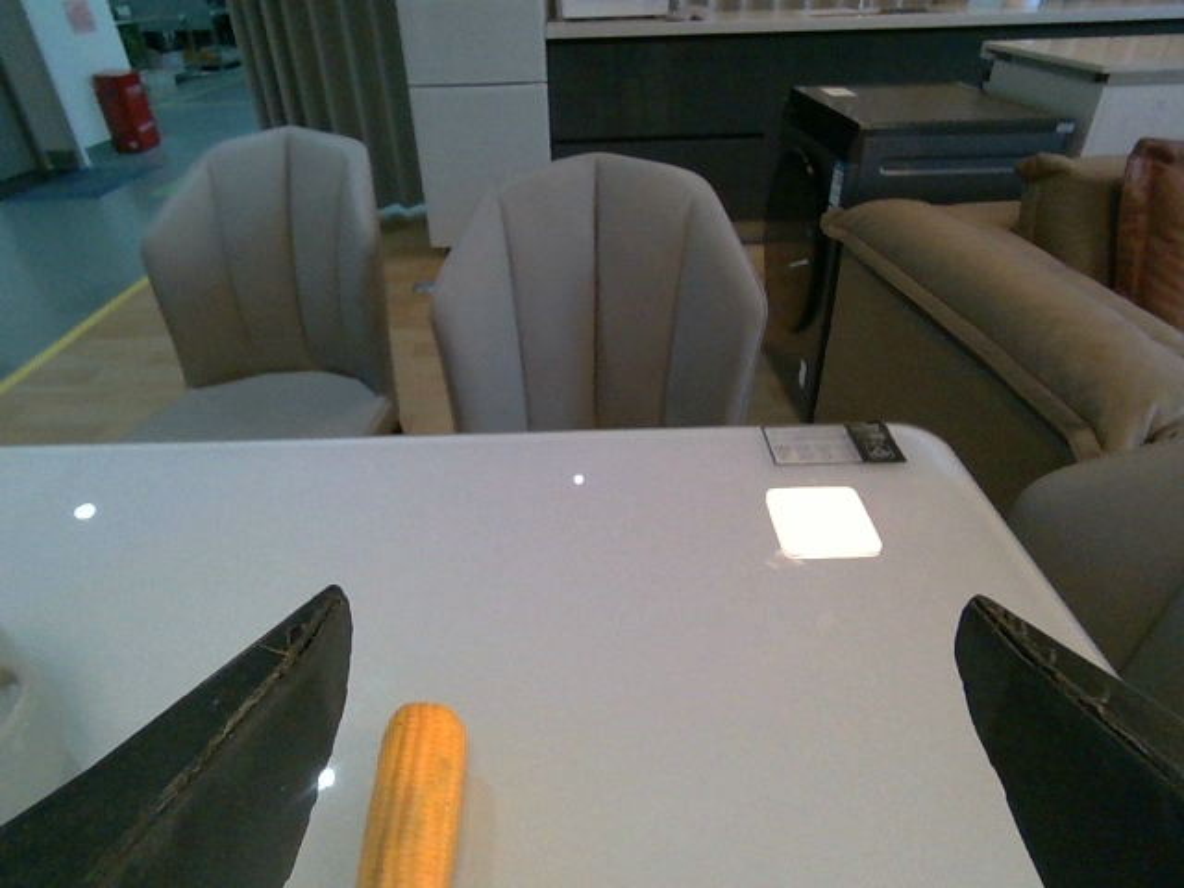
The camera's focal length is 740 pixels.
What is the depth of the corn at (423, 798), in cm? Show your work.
Physical size: about 4.6 cm
Endpoints: (373, 792), (459, 803)
Size in pixels = sqrt((459 - 373)^2 + (803 - 792)^2) = 87 px
Distance from the camera = focal length * physical size / size in pixels = 740 * 4.6 / 87 = 39.1 cm
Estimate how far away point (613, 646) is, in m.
0.563
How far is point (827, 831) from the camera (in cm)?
43.8
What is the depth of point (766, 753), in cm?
48.3
